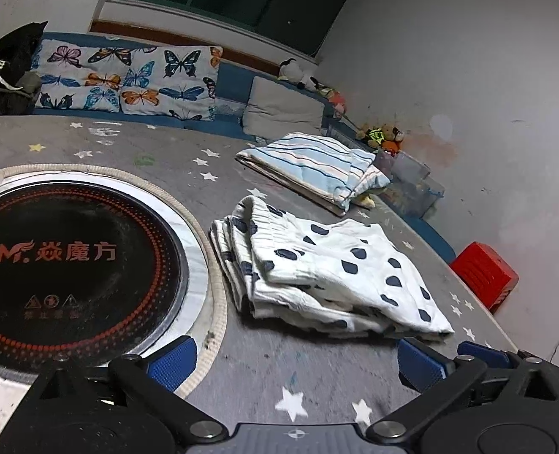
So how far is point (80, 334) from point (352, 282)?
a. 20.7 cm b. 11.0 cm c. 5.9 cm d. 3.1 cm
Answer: a
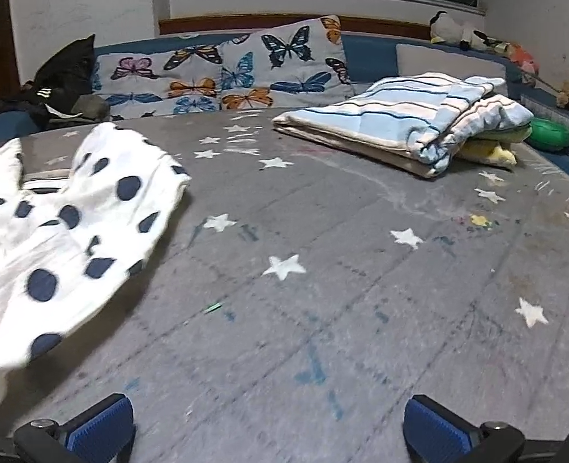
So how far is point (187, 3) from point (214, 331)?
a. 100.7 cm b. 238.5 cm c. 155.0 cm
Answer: b
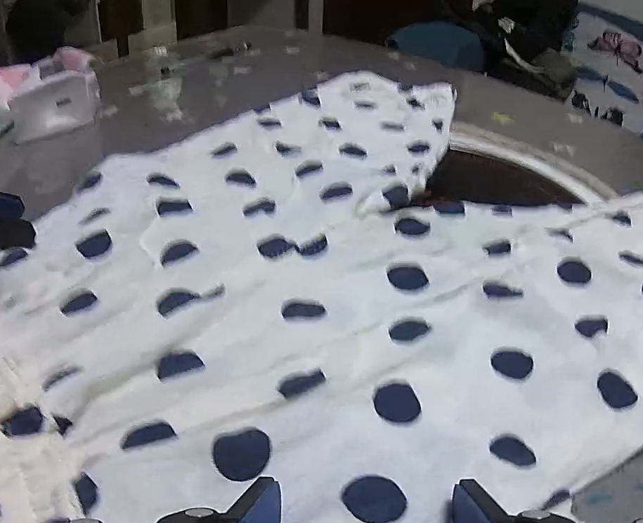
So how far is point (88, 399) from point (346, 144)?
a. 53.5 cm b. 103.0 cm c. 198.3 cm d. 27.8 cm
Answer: d
